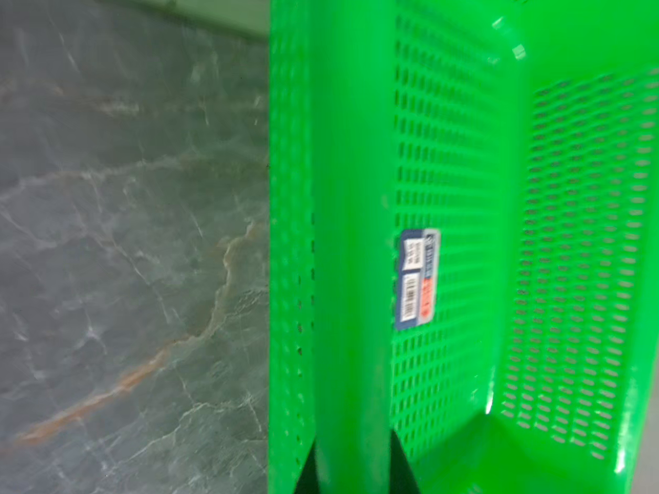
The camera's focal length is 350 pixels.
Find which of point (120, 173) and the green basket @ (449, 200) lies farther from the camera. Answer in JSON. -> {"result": "green basket @ (449, 200)"}
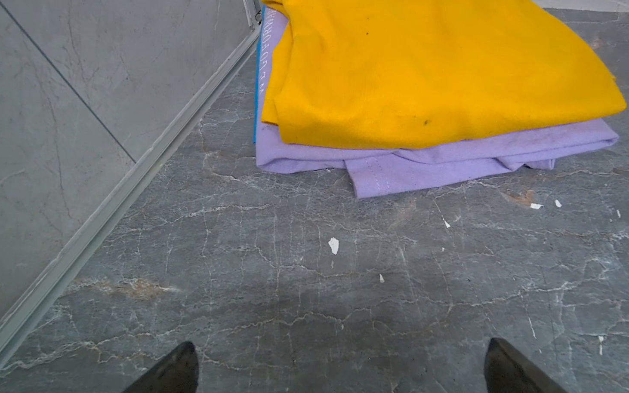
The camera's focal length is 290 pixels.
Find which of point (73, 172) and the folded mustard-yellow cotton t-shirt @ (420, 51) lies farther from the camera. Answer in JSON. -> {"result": "point (73, 172)"}
